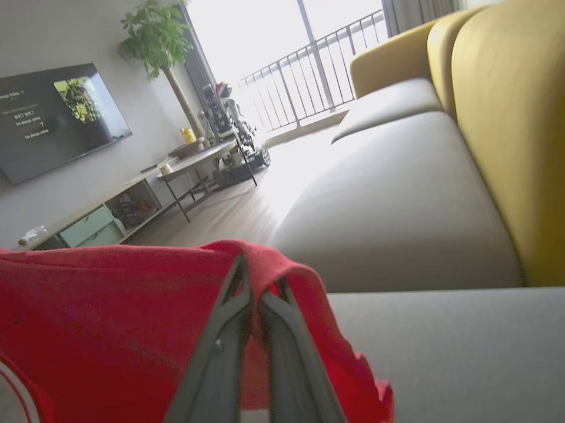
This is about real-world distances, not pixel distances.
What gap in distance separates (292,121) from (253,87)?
0.70 meters

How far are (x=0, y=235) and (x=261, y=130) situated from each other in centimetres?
325.9

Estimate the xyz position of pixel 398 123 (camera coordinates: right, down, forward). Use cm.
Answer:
(51.7, -39.7, 140.5)

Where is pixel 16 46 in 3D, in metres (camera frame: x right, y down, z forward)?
(-2.125, -1.340, 2.157)

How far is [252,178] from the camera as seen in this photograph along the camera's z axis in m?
2.90

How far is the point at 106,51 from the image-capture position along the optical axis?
2892mm

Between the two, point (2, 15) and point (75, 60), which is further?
point (75, 60)

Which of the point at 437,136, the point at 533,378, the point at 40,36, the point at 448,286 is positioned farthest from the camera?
the point at 40,36

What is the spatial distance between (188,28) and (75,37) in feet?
4.26

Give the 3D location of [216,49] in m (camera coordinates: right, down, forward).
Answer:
(-0.886, -2.158, 3.954)

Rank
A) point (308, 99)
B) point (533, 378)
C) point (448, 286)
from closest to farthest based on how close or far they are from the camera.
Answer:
point (533, 378)
point (448, 286)
point (308, 99)

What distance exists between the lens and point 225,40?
12.730 feet

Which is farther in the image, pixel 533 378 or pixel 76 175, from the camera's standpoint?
pixel 76 175

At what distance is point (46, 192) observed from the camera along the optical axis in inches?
84.79

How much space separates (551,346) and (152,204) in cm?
284.3

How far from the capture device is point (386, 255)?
2.072 ft

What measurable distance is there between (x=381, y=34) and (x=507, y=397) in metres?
3.79

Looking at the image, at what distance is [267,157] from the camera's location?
3.28m

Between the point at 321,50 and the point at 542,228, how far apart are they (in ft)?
12.05

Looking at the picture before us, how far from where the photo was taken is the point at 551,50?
0.42m

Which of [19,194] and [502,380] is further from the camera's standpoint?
[19,194]

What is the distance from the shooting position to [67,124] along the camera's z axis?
2.35 meters

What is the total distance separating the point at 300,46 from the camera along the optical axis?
3664 millimetres
